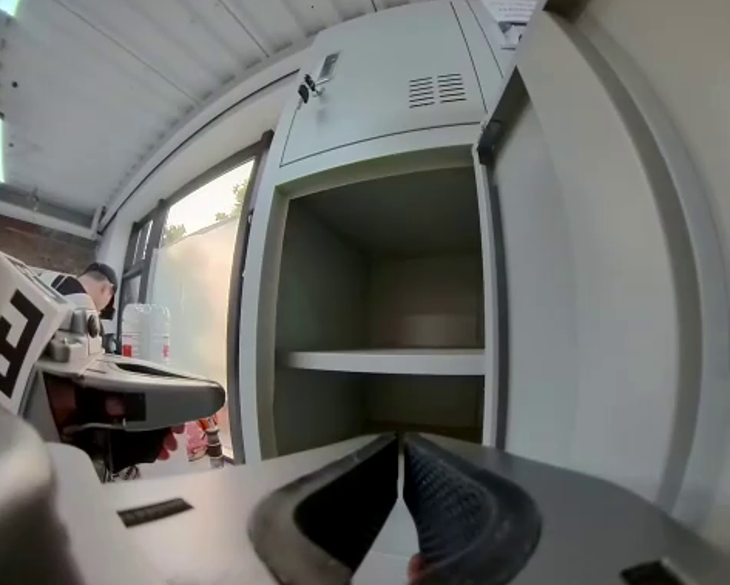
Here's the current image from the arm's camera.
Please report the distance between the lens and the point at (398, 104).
It's 24.2cm away.

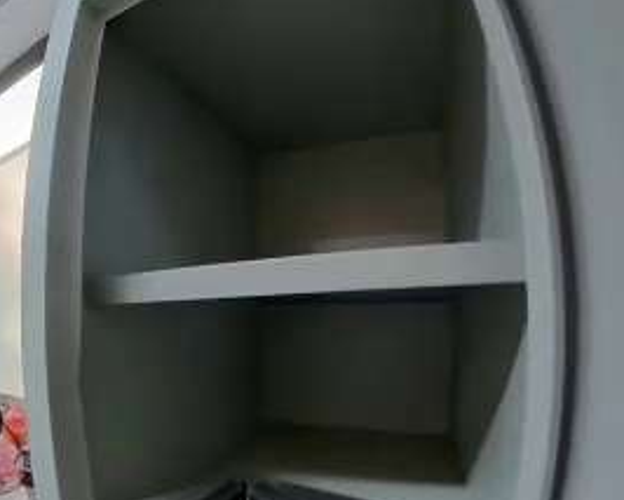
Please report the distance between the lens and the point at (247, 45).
It's 32.4cm away.

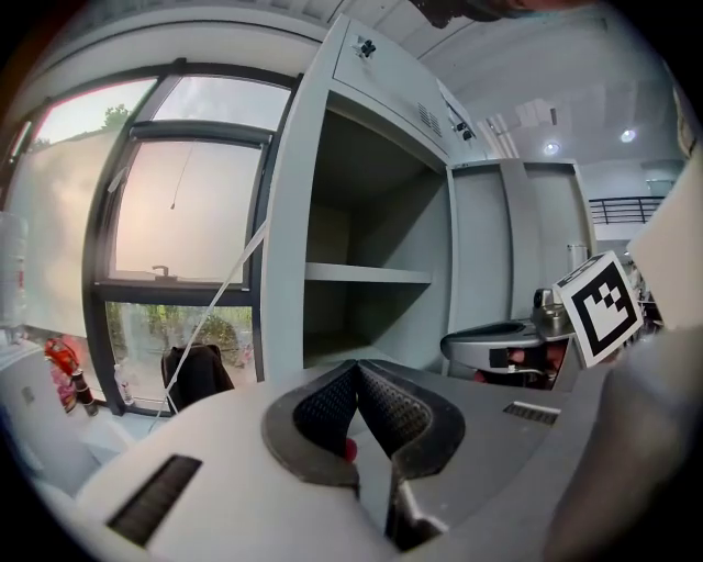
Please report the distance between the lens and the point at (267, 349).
It's 11.3cm away.

